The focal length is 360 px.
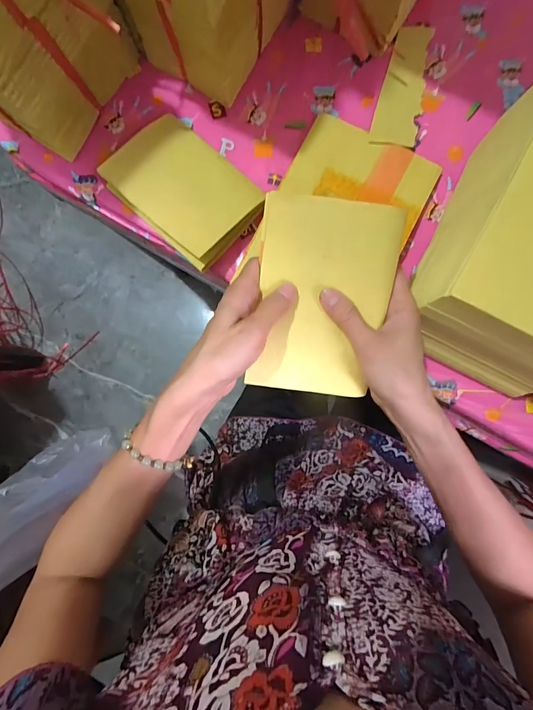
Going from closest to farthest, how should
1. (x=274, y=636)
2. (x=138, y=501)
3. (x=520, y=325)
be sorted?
(x=274, y=636)
(x=520, y=325)
(x=138, y=501)

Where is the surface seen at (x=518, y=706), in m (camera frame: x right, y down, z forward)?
(0.139, 0.194, 0.200)

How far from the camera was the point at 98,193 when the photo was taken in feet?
1.464

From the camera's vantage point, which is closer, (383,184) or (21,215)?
(383,184)

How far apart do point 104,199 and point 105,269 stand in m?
0.831

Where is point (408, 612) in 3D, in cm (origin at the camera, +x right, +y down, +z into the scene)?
(9.8, 17.9, 25.2)

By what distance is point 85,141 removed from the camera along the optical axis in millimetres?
444

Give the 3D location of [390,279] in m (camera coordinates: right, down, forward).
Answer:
(0.103, -0.063, 0.303)

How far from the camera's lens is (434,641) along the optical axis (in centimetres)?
22.7

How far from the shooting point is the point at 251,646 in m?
0.213

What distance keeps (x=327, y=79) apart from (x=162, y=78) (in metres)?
0.207

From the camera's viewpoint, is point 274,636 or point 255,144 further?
point 255,144

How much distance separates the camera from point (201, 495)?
0.513 metres

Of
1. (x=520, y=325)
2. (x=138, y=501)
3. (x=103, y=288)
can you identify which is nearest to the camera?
(x=520, y=325)

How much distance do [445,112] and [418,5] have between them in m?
0.131

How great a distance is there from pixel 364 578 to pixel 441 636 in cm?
7.2

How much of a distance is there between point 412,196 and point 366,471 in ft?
1.228

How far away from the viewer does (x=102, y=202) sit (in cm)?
45.2

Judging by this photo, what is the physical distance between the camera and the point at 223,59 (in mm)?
384

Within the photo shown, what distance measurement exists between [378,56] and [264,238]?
331 millimetres

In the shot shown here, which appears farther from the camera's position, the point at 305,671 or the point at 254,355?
the point at 254,355

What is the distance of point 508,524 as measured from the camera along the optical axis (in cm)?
30.9

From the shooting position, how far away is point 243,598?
0.819 ft
